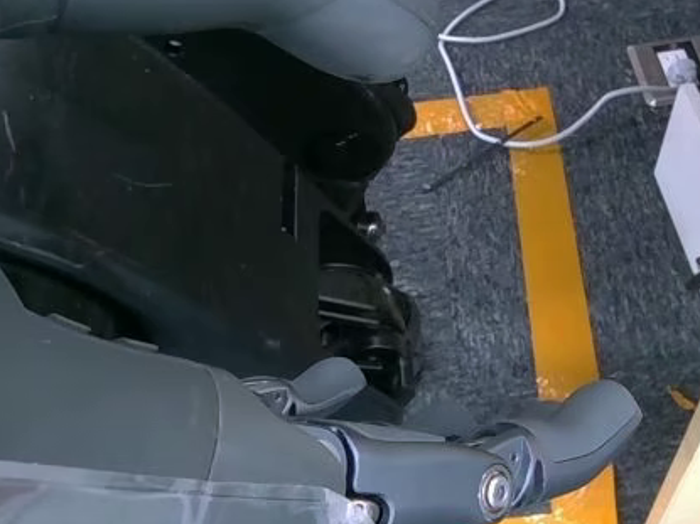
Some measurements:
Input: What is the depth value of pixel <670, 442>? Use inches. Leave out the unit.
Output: 26.2
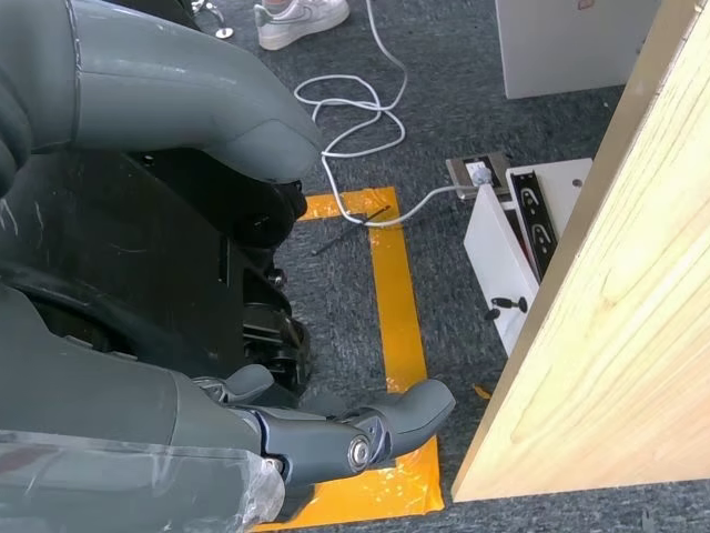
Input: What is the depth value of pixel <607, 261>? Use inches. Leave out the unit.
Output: 8.4
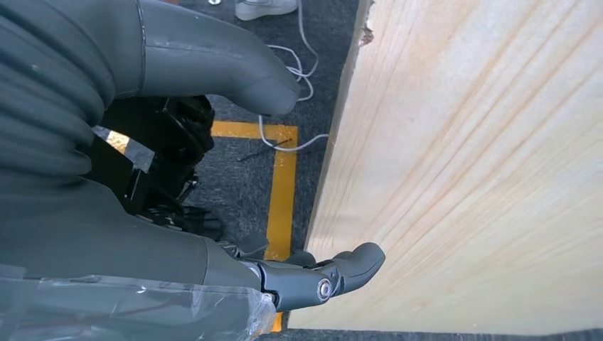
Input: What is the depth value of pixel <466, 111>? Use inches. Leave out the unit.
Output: 4.9
